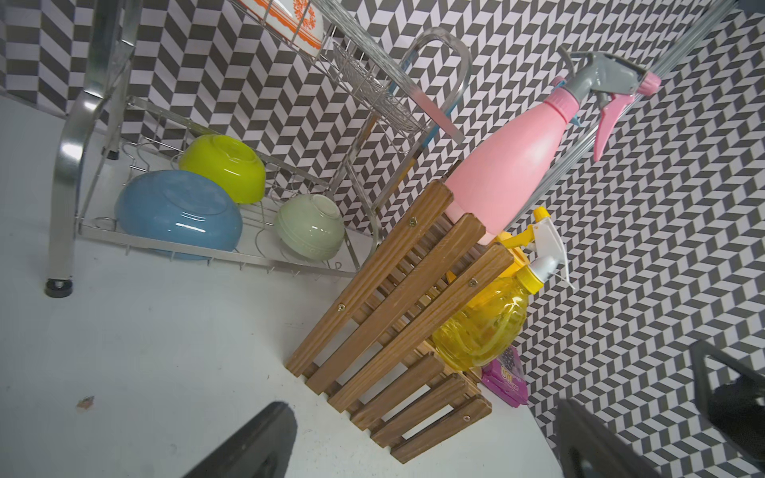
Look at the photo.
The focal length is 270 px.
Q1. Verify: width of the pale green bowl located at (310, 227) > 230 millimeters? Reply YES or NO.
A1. NO

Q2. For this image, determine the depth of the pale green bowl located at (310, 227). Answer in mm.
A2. 414 millimeters

